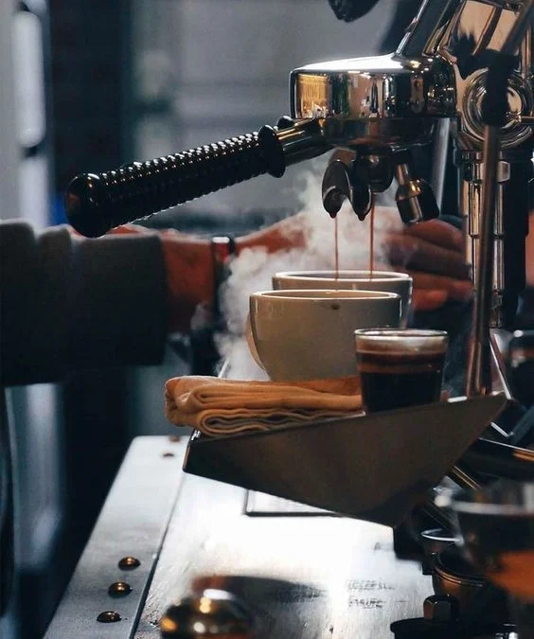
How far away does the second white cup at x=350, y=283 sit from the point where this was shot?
128.5 centimeters

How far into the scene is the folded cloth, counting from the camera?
105.7 centimeters

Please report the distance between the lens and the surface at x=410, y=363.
100.6 centimeters

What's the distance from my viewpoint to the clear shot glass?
100.4 centimeters

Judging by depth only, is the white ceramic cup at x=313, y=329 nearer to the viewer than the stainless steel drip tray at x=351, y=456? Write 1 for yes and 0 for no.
0

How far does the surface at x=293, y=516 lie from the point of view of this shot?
129.2 centimeters

